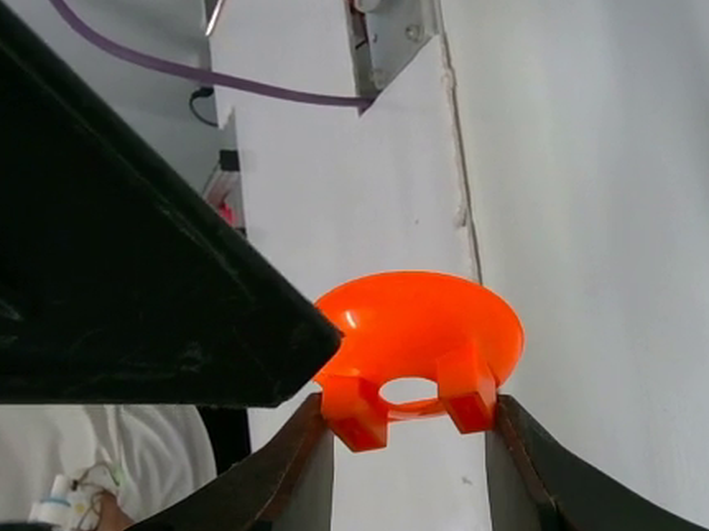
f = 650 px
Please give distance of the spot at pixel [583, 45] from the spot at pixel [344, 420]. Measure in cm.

25.3cm.

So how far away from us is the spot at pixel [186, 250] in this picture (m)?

0.079m.

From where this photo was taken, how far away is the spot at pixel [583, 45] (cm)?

30.8cm.

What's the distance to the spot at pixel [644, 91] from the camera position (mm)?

273mm.

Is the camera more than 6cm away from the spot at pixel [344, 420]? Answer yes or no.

Yes.

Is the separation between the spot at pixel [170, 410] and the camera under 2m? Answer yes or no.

Yes.

